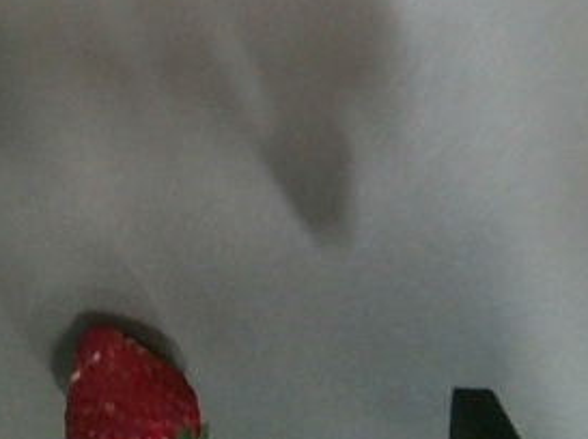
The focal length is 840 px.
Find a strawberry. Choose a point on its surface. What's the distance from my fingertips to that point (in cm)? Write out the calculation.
Where the fingertips would meet: at (206, 434), depth ≈ 16.4 cm
Strawberry: at (134, 427), depth ≈ 17.1 cm
Ahead = object depth - fingertip depth = 17.1 - 16.4 = 0.7 cm
Right of the fingertips ≈ -1.5 cm
Down from the fingertips ≈ 0.1 cm
Distance = sqrt(ahead^2 + right^2 + down^2) = sqrt(0.7^2 + (-1.5)^2 + 0.1^2) = 1.7 cm
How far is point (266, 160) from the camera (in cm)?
17.7
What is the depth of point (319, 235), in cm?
18.6
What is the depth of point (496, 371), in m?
0.209
